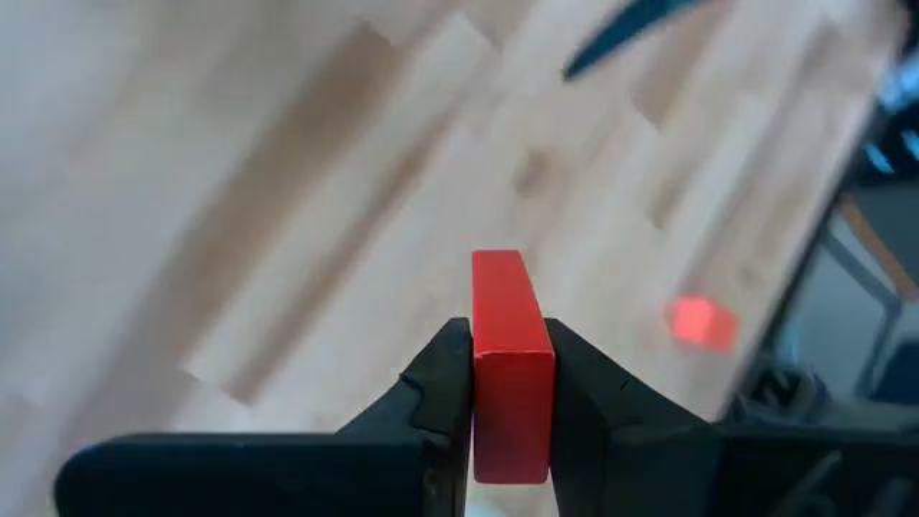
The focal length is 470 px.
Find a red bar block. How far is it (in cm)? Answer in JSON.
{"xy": [511, 358], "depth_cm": 8.2}
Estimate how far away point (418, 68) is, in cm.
30.3
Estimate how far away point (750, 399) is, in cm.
37.6
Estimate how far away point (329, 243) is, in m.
0.28
